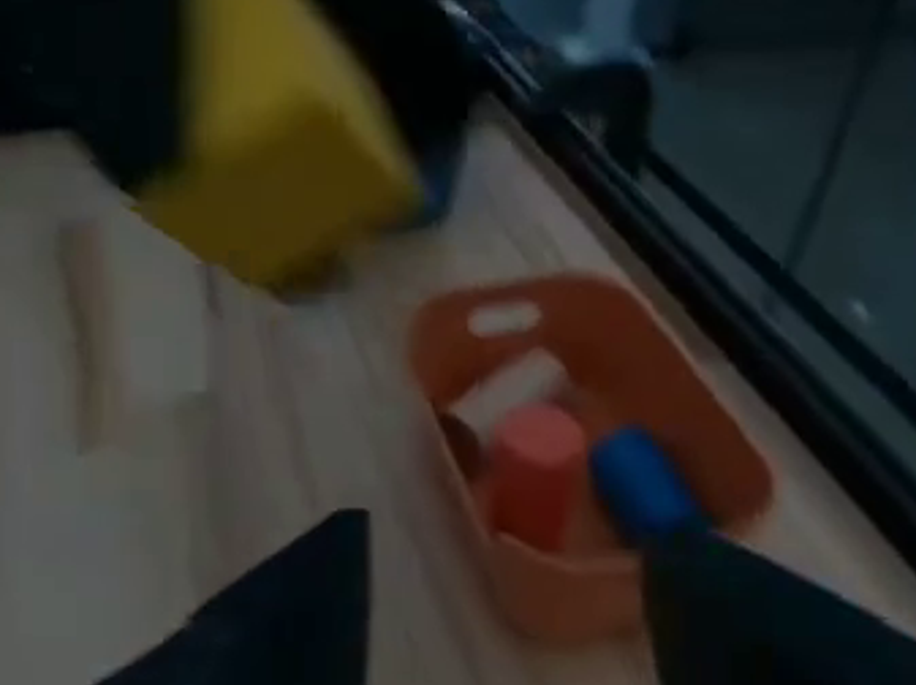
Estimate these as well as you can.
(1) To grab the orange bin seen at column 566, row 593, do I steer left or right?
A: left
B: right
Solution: B: right
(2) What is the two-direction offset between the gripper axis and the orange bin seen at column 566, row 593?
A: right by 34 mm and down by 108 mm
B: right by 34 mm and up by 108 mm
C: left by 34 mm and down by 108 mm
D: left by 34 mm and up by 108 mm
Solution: A: right by 34 mm and down by 108 mm
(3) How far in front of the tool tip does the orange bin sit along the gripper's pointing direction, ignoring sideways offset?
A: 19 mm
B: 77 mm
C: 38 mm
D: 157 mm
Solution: D: 157 mm
